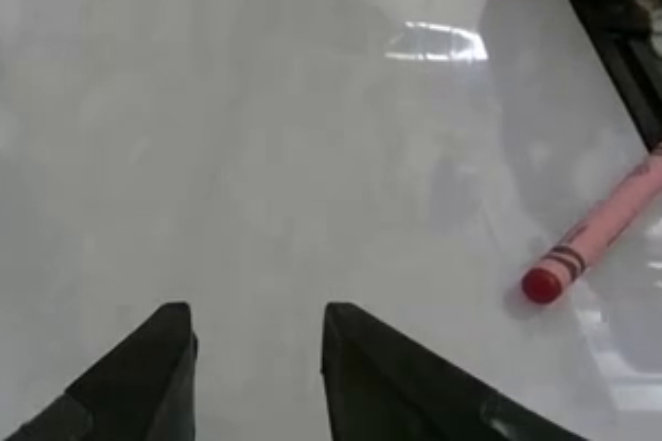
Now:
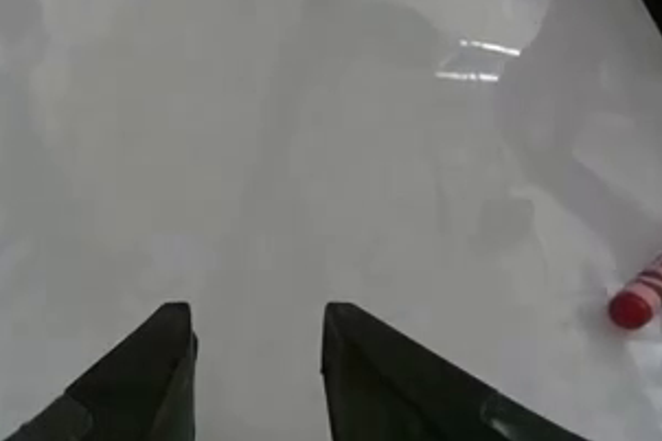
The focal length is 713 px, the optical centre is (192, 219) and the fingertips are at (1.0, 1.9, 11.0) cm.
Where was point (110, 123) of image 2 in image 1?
[61, 116]
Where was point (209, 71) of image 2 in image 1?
[156, 60]
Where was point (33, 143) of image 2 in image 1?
out of view
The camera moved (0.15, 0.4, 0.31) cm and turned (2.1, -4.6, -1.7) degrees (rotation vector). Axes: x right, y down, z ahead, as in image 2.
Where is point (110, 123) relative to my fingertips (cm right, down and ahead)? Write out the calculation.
Same point in image 1: (61, 116)
Lens distortion: small
Corrected for the turn = (61, 116) rotated by (-2.1, 4.6, 1.7) degrees = (123, 141)
Disparity in y = 141 − 123 = 18 px
Pixels from centre = 141 − 219 = -78 px
Depth = (focal length × move down − pixels from centre × move ahead) / disparity = (713 × 0.4 − (-78) × 0.31) / 18 = (285.2 − (-24.18)) / 18 = 309.38 / 18 = 17.2 cm
Right of the camera = (x − centre x) × depth / focal length = (110 − 192) × 17.2 / 713 = -2.0 cm
Down from the camera = (y − centre y) × depth / focal length = (123 − 219) × 17.2 / 713 = -2.3 cm
Offset = (right, down, depth) − fingertips = (-2.0, -2.3, 17.2) − (1.0, 1.9, 11.0) = (-3.0, -4.2, 6.2) cm
Between the fingers? no
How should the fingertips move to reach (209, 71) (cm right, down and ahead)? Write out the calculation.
Same point in image 1: (156, 60)
Lens distortion: small
Corrected for the turn = (156, 60) rotated by (-2.1, 4.6, 1.7) degrees = (218, 87)
Disparity in y = 87 − 71 = 16 px
Pixels from centre = 87 − 219 = -132 px
Depth = (focal length × move down − pixels from centre × move ahead) / disparity = (713 × 0.4 − (-132) × 0.31) / 16 = (285.2 − (-40.92)) / 16 = 326.12 / 16 = 20.4 cm
Right of the camera = (x − centre x) × depth / focal length = (209 − 192) × 20.4 / 713 = 0.5 cm
Down from the camera = (y − centre y) × depth / focal length = (71 − 219) × 20.4 / 713 = -4.2 cm
Offset = (right, down, depth) − fingertips = (0.5, -4.2, 20.4) − (1.0, 1.9, 11.0) = (-0.5, -6.1, 9.4) cm
Between the fingers? no
